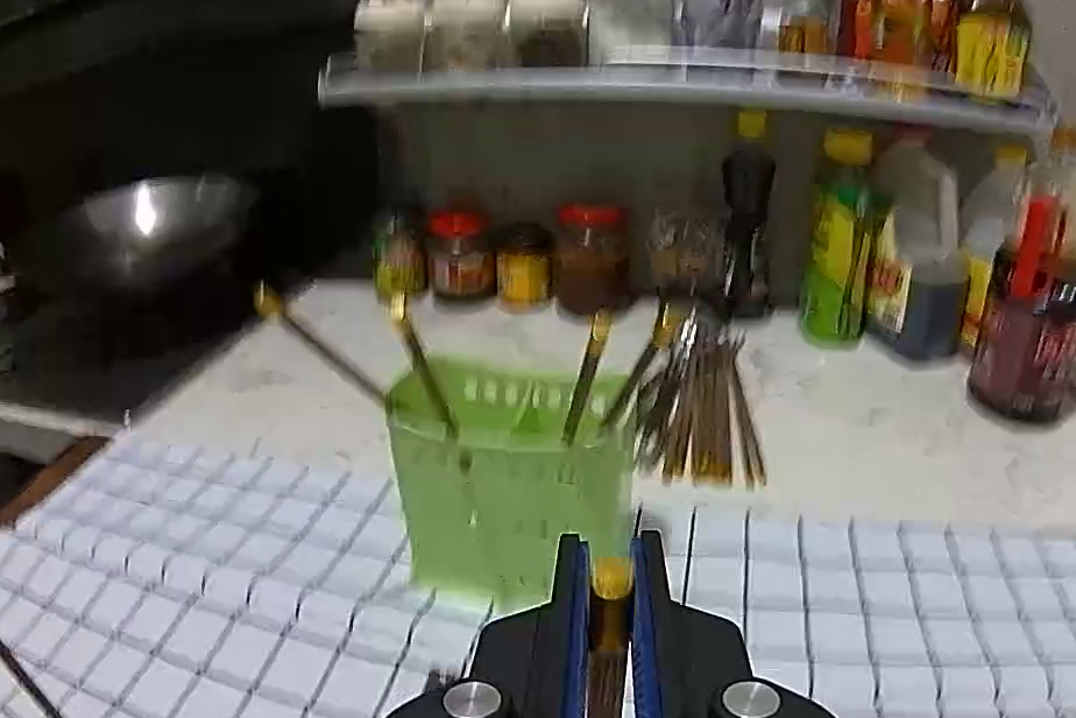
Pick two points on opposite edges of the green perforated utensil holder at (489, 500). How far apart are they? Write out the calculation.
True size ≈ 13.8 cm
Edges: (398, 482), (629, 482)
Apparent size = 629 - 398 = 231 px
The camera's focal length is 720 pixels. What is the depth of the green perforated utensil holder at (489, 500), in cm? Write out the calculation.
Depth = focal length · true size / apparent size = 720 · 13.8 / 231 = 43.0 cm
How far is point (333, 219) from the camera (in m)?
0.918
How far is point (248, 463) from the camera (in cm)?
57.4
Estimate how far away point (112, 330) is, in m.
0.767
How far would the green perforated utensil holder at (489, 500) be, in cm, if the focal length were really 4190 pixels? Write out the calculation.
Depth = focal length · true size / apparent size = 4190 · 13.8 / 231 = 250.3 cm
